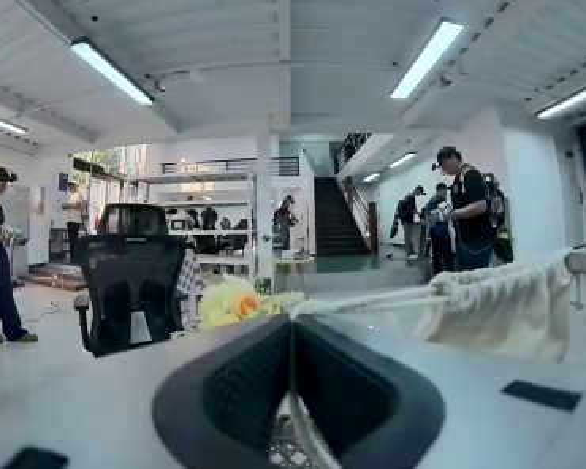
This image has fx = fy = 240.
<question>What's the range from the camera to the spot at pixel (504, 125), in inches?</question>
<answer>About 110.7in.</answer>
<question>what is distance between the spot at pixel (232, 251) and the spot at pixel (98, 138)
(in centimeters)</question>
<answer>My estimate is 325.2cm.</answer>
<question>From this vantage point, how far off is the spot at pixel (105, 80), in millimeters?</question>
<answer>It's roughly 2061mm from the lens.</answer>
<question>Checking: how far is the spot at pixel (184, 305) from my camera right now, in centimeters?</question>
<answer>Close to 301.8cm.</answer>
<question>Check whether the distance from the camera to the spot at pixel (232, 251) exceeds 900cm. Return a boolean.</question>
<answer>False</answer>
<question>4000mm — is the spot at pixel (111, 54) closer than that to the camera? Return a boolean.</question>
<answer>True</answer>
